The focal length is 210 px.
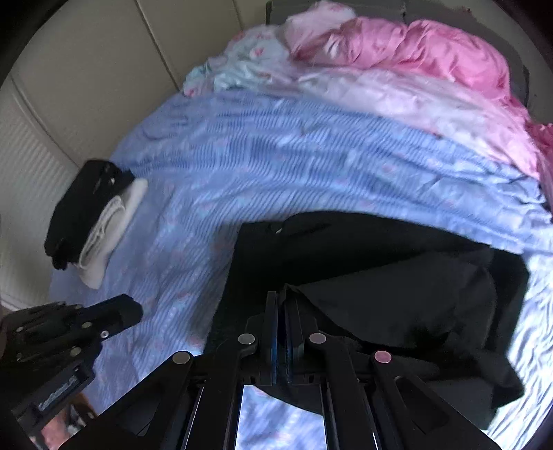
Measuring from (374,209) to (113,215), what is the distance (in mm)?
443

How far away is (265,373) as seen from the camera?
64 mm

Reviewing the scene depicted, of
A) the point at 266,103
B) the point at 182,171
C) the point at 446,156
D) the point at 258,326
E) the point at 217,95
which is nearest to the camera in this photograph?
the point at 258,326

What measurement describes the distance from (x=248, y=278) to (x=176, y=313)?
0.421ft

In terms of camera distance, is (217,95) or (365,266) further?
(217,95)

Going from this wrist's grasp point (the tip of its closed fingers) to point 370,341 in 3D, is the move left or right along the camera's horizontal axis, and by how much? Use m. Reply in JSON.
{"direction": "right", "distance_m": 0.076}

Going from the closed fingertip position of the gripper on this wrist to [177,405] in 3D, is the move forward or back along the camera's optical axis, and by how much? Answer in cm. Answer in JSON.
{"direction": "back", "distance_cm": 8.9}

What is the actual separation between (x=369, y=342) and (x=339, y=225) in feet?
0.390

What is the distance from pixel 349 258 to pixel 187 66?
166.7cm

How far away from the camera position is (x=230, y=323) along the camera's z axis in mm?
193

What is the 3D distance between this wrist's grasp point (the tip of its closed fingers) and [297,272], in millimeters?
79

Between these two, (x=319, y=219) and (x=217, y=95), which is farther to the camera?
(x=217, y=95)

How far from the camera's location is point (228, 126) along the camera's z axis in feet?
1.139

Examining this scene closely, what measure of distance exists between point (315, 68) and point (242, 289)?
0.518m

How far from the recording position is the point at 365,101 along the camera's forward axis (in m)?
0.297

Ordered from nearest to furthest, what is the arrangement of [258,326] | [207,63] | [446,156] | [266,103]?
[258,326]
[446,156]
[266,103]
[207,63]

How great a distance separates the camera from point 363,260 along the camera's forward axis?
201 mm

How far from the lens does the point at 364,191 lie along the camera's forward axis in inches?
10.65

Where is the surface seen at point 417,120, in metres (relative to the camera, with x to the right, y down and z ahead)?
(0.241, -0.204, 0.273)

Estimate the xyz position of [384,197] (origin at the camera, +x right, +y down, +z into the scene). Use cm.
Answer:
(14.2, -5.4, 26.0)

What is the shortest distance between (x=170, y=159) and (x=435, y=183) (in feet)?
1.494

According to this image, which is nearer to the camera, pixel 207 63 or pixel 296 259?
pixel 296 259

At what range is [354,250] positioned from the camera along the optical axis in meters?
0.205

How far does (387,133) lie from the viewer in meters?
0.279

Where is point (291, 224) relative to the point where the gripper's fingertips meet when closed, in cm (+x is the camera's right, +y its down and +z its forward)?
(1.2, -5.0, 9.5)

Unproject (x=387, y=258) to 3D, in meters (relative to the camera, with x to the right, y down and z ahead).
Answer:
(0.111, 0.021, 0.199)

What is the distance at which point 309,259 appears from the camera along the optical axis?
8.24 inches
